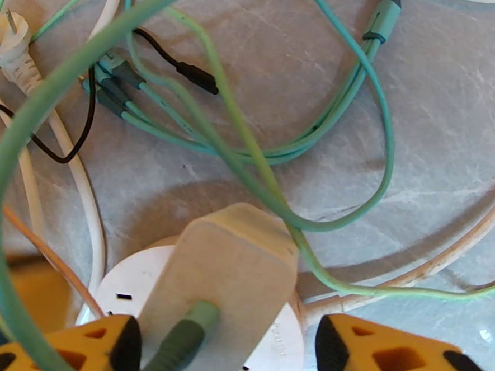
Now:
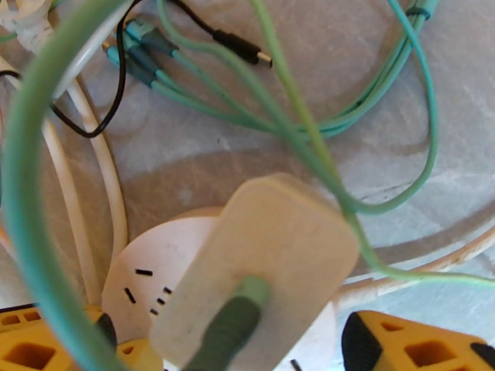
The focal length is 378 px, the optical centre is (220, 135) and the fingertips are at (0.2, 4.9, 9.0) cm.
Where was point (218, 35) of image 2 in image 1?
[181, 67]
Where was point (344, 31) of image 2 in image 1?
[302, 59]
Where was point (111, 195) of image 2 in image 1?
[88, 216]
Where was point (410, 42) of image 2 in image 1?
[363, 68]
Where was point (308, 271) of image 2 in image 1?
[252, 297]
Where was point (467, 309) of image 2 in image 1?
[433, 322]
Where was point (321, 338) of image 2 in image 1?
[290, 353]
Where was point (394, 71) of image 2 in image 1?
[349, 96]
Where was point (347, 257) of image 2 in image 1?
[285, 285]
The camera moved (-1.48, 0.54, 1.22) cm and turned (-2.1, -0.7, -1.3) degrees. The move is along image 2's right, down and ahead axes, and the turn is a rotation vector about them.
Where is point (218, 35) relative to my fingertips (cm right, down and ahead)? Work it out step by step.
In image 1: (181, 67)
Lens distortion: small
Corrected for the turn = (181, 67) rotated by (2.1, 0.7, 1.3) degrees = (187, 52)
Parallax in x = 187 - 218 = -31 px
Pixels from centre = 187 - 220 = -33 px
Depth = (focal length * move right - pixels from centre * move ahead) / parallax = (378 * (-1.48) - (-33) * 1.22) / (-31) = (-559.44 - (-40.26)) / (-31) = -519.18 / (-31) = 16.7 cm
Right of the camera = (x - centre x) * depth / focal length = (218 - 220) * 16.7 / 378 = -0.1 cm
Down from the camera = (y - centre y) * depth / focal length = (35 - 135) * 16.7 / 378 = -4.4 cm
Offset = (right, down, depth) - fingertips = (-0.1, -4.4, 16.7) - (0.2, 4.9, 9.0) = (-0.3, -9.3, 7.7) cm
Would closing now pinch that exact spot? no
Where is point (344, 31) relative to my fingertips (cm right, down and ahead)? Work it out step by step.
In image 1: (302, 59)
Lens distortion: too large to triangulate
Depth ~ 15.9 cm
Right of the camera ~ 5.6 cm
Down from the camera ~ -4.7 cm
Offset = (right, down, depth) - fingertips = (5.6, -4.7, 15.9) - (0.2, 4.9, 9.0) = (5.4, -9.6, 6.9) cm
Would closing now pinch that exact spot? no
